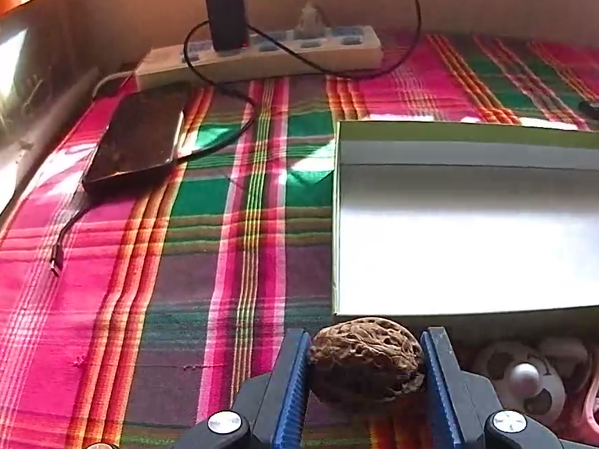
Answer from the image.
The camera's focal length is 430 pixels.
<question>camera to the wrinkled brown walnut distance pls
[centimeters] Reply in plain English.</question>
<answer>Estimated at 10.2 cm.</answer>
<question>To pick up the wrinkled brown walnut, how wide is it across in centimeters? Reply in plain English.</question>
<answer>My estimate is 2.9 cm.</answer>
